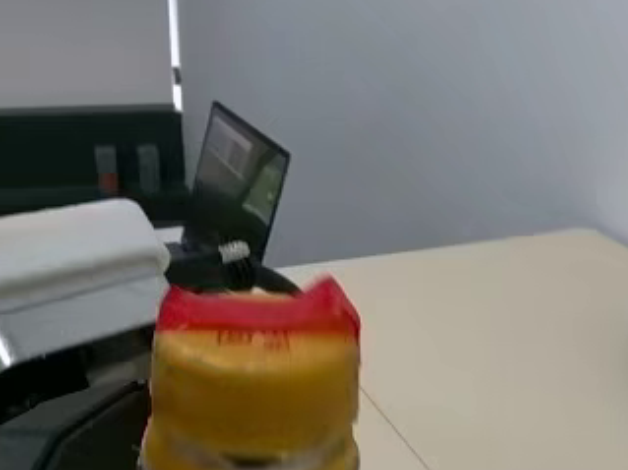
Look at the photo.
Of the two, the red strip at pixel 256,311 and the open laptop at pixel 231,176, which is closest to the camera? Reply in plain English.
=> Should be the red strip.
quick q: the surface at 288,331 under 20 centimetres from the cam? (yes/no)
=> yes
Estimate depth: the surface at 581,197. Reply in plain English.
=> 84.0 centimetres, roughly.
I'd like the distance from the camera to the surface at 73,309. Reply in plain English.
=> Looks like 12.6 centimetres.
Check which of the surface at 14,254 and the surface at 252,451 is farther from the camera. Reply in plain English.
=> Farther: the surface at 14,254
